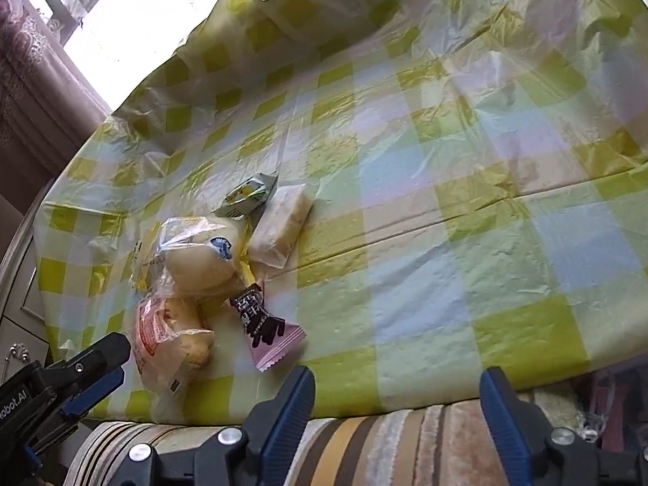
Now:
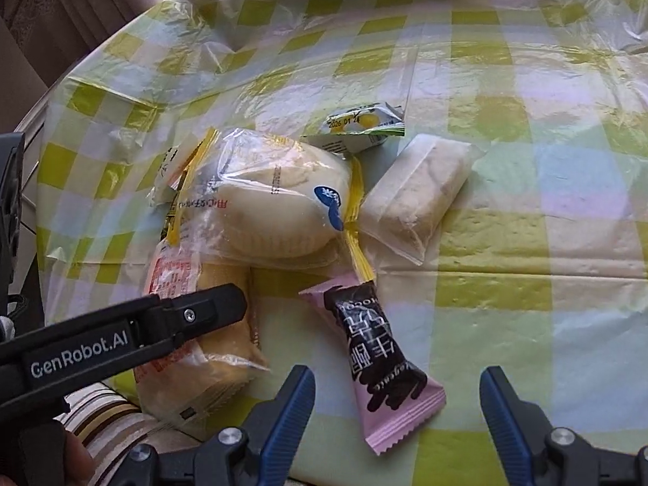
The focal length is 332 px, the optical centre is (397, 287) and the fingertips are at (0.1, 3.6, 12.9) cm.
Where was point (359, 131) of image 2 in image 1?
[243, 198]
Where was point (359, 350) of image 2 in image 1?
[245, 317]
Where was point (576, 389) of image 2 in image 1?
[389, 312]
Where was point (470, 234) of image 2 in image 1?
[315, 239]
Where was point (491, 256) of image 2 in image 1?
[328, 248]
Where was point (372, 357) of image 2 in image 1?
[250, 317]
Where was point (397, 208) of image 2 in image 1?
[266, 239]
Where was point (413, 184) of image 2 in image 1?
[274, 221]
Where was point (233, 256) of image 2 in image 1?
[182, 293]
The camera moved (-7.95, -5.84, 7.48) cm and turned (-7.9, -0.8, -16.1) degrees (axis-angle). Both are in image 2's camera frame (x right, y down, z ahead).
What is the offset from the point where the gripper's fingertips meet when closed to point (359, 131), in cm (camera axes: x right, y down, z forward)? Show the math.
In image 1: (243, 198)
Lens distortion: too large to triangulate
Depth ≈ 17.8 cm
Right of the camera ≈ -2.2 cm
Down from the camera ≈ -9.1 cm
From the fingertips = (right, down, depth) - fingertips = (-2.2, -9.1, 17.8) - (0.1, 3.6, 12.9) = (-2.3, -12.7, 4.9) cm
Between the fingers? no
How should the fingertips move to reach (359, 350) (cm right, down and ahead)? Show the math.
In image 1: (245, 317)
Lens distortion: small
Corrected for the turn = (245, 317) rotated by (7.9, 0.8, 16.1) degrees = (254, 229)
Parallax in y = 229 - 350 = -121 px
Pixels from centre = 229 - 287 = -58 px
Depth = (focal length · move down - pixels from centre · move ahead) / parallax = (332 · (-5.84) - (-58) · 7.48) / (-121) = (-1938.88 - (-433.84)) / (-121) = -1505.04 / (-121) = 12.4 cm
Right of the camera = (x - centre x) · depth / focal length = (359 - 397) · 12.4 / 332 = -1.4 cm
Down from the camera = (y - centre y) · depth / focal length = (350 - 287) · 12.4 / 332 = 2.4 cm
From the fingertips = (right, down, depth) - fingertips = (-1.4, 2.4, 12.4) - (0.1, 3.6, 12.9) = (-1.5, -1.2, -0.5) cm
Between the fingers? maybe
